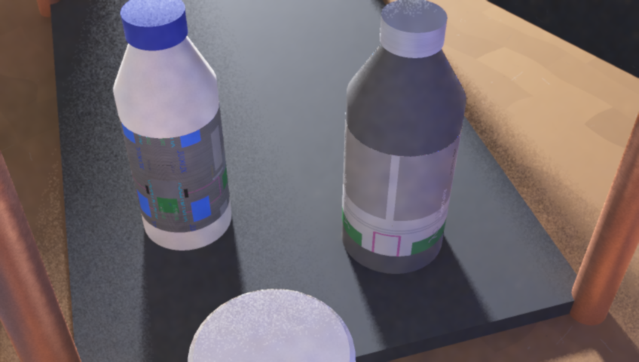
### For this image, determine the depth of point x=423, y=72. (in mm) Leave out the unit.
342

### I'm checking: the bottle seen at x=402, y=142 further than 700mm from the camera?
no

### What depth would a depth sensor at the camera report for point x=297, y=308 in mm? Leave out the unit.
273

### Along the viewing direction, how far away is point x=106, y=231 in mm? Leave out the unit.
441

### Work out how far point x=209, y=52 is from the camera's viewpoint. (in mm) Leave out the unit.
579

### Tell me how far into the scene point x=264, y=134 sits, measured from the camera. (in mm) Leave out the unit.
506

